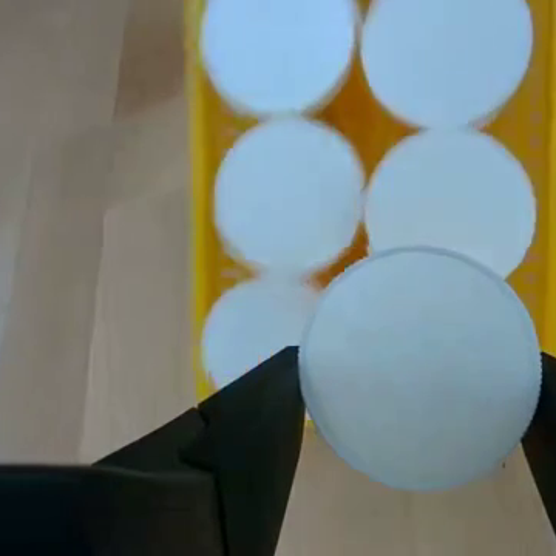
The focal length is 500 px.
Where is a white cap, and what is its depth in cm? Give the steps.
Location: (422, 349)
Edge pixels: (314, 315), (528, 422)
Size in the image = √((528 − 314)² + (422 − 315)²) = 239 px
True size ≈ 4.1 cm
Depth = focal length × true size / size in the image = 500 × 4.1 / 239 = 8.6 cm
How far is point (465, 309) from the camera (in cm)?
8.7
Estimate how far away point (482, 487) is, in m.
0.181
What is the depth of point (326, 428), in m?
0.088
